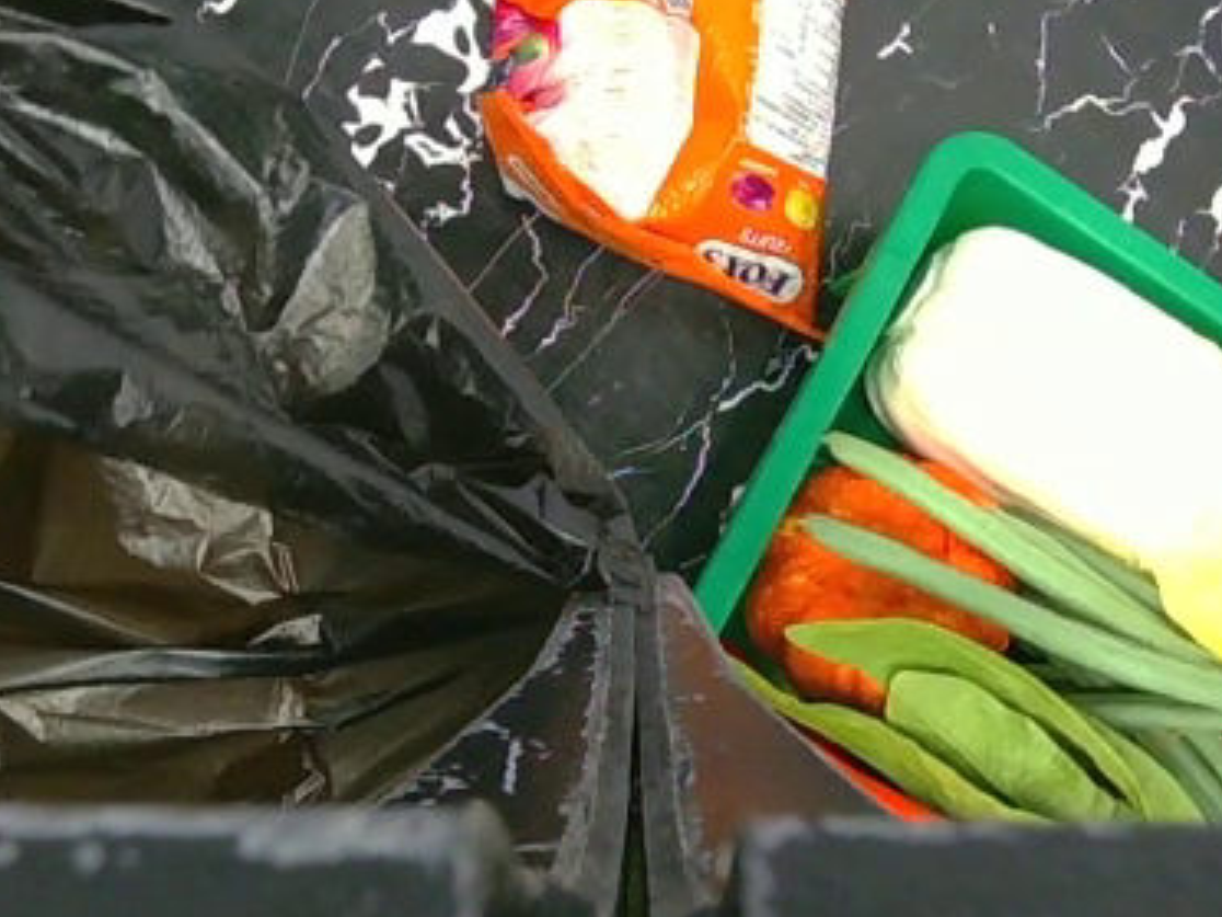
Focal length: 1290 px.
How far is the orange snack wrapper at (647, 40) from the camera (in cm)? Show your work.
Physical size ≈ 10.7 cm
Endpoints: (494, 25), (834, 59)
Apparent size = sqrt((834 - 494)^2 + (59 - 25)^2) = 342 px
Depth = focal length * physical size / apparent size = 1290 * 10.7 / 342 = 40.4 cm
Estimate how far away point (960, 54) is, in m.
0.445
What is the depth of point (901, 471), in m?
0.355
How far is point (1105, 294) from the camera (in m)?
0.377
